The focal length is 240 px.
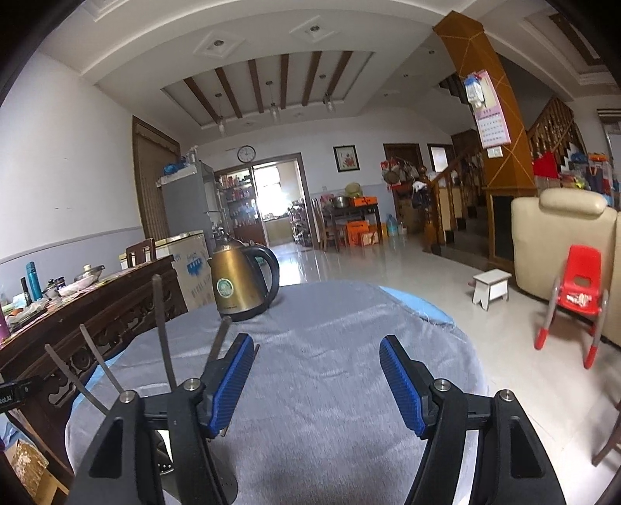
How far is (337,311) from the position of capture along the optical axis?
589 mm

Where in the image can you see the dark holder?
(229,486)

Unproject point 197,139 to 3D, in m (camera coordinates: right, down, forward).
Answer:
(-2.197, -2.534, 3.604)

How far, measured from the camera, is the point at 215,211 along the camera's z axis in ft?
10.333

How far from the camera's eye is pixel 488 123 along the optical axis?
134.3 centimetres

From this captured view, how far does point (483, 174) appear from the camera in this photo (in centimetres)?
275.5

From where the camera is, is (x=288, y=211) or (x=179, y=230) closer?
(x=179, y=230)

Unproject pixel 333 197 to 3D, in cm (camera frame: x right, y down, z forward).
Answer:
(36.3, -138.0, 417.5)

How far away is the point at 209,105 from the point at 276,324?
3671mm

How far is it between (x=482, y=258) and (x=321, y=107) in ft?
12.252

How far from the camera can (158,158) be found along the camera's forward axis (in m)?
2.587

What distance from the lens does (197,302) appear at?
6.795 ft

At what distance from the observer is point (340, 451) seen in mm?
219

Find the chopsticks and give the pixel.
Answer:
[163,333]

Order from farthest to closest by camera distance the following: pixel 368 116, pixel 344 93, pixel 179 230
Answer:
pixel 368 116, pixel 344 93, pixel 179 230

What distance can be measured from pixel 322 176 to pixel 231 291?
448.1 centimetres

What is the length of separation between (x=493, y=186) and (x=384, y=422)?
7.398ft

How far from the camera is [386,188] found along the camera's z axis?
4.769 metres

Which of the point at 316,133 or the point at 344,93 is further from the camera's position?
the point at 316,133
